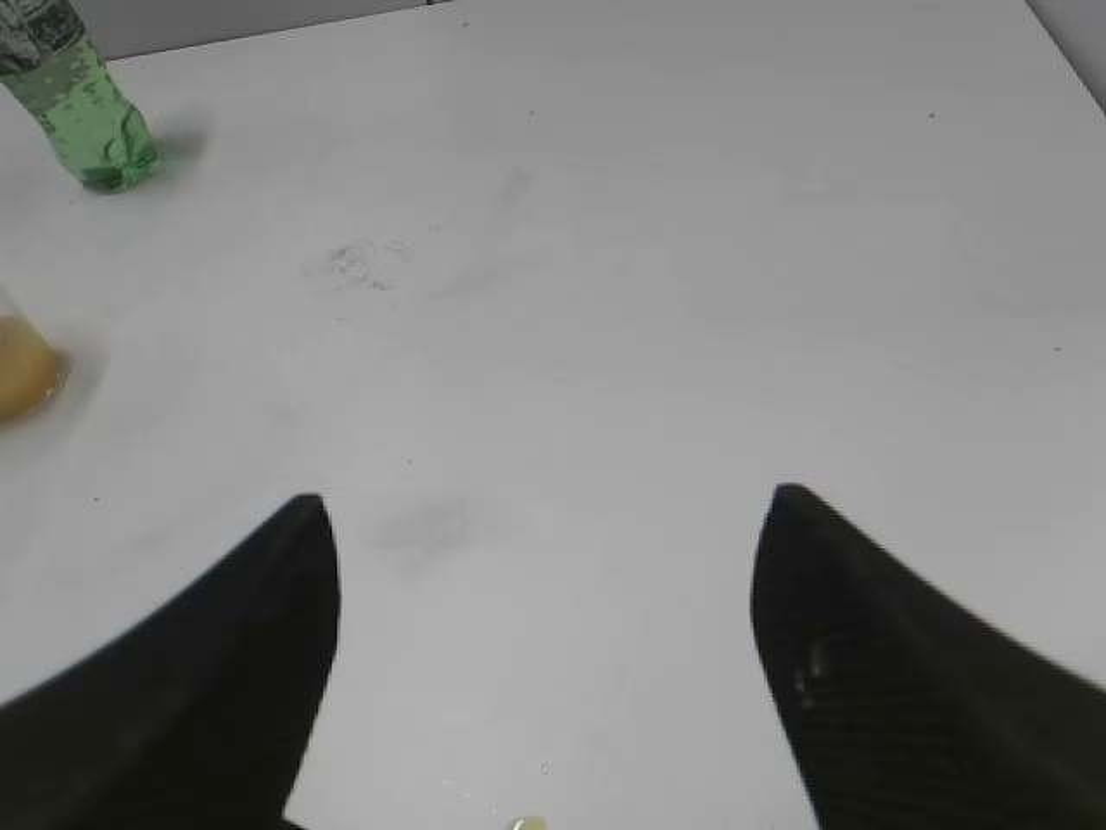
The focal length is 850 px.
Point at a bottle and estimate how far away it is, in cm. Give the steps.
Position in the image: (52, 68)
Edge pixels: (33, 114), (106, 68)
Span in the image = √((106 − 33)² + (114 − 68)²) = 86 px
Physical span ≈ 5.2 cm
Distance from the camera = focal length × physical span / span in the image = 850 × 5.2 / 86 = 51.4 cm
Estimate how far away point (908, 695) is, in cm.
8.1
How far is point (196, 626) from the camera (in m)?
0.082
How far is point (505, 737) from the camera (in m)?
0.320
